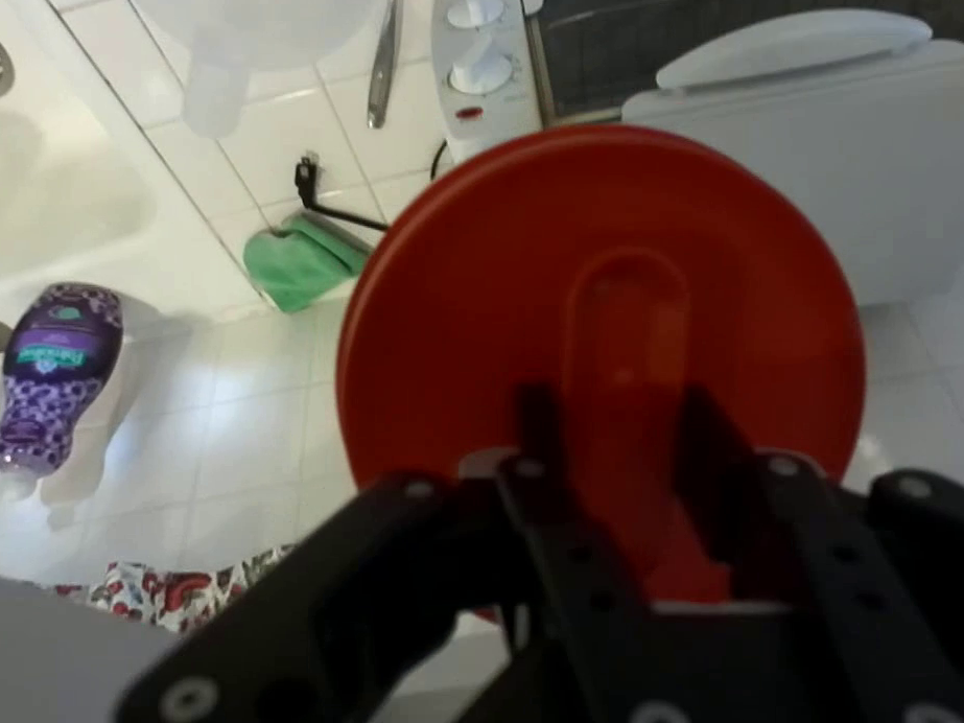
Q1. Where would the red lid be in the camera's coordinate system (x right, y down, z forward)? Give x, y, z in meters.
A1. (0.000, -0.012, 0.153)

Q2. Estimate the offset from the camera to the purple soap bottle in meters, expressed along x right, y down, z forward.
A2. (-0.405, 0.030, 0.740)

